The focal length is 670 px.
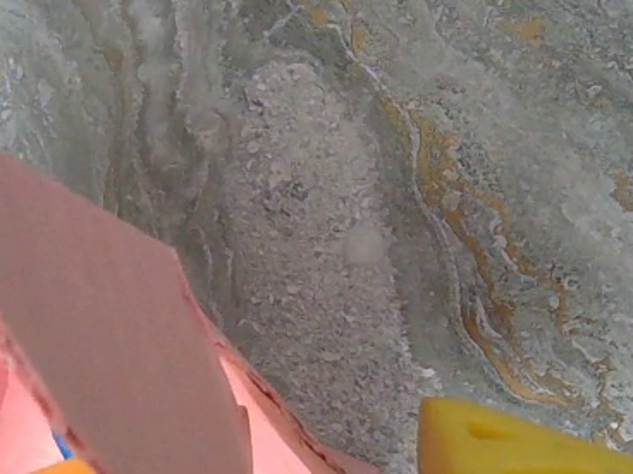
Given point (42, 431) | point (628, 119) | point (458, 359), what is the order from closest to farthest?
point (628, 119) < point (458, 359) < point (42, 431)

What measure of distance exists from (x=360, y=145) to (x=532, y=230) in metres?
0.054

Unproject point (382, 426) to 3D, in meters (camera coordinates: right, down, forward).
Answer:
(0.019, 0.054, 0.197)

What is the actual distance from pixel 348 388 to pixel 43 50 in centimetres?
16.6

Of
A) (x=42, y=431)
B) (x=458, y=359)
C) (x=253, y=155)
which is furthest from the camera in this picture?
(x=42, y=431)

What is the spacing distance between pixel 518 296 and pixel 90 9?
0.177 meters

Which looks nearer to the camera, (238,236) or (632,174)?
(632,174)

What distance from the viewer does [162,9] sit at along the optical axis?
0.224 meters

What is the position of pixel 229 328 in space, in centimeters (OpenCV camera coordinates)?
(-2.7, 2.9, 21.7)

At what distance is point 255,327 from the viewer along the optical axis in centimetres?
21.3

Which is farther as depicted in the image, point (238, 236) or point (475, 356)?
point (238, 236)

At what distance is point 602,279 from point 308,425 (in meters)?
0.095

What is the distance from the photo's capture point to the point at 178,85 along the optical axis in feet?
0.728

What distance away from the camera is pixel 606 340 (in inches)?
6.70

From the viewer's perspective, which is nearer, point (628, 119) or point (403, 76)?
point (628, 119)

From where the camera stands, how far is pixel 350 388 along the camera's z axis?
7.88 inches

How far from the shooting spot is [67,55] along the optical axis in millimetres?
242

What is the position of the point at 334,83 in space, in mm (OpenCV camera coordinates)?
(5, -46, 198)

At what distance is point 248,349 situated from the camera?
8.43 inches

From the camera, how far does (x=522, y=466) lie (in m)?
0.073

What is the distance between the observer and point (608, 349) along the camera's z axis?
17.0 cm

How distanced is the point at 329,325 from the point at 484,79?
0.275ft

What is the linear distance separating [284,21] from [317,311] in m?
0.090
